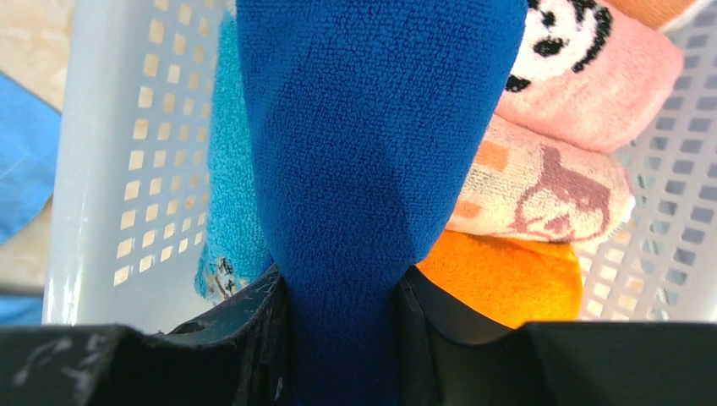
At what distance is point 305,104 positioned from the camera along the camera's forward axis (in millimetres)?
81

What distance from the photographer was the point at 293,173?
86 mm

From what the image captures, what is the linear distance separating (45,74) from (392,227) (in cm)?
20.8

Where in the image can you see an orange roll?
(507, 283)

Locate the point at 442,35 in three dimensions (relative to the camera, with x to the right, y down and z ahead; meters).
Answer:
(0.018, -0.037, 0.079)

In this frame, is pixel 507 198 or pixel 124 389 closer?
pixel 124 389

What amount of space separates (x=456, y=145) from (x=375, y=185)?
0.073ft

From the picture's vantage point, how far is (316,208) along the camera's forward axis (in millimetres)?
88

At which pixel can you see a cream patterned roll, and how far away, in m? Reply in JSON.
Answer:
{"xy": [541, 190], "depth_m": 0.162}

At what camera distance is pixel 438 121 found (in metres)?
0.09

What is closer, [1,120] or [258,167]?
[258,167]

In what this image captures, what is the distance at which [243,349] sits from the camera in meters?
0.06

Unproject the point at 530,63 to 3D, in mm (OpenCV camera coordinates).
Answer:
(74, -61, 156)

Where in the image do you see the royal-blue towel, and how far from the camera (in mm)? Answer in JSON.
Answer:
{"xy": [372, 127], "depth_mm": 82}

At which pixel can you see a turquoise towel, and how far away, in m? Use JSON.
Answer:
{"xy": [232, 194], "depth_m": 0.135}

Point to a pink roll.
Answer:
(592, 68)

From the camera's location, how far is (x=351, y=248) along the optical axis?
0.302ft

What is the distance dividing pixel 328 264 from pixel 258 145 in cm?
3.4

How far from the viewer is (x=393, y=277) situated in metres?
0.10

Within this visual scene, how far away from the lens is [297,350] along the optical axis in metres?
0.11

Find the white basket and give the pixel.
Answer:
[93,169]

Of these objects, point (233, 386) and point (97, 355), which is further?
point (233, 386)

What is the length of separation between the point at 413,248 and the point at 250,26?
6.6cm
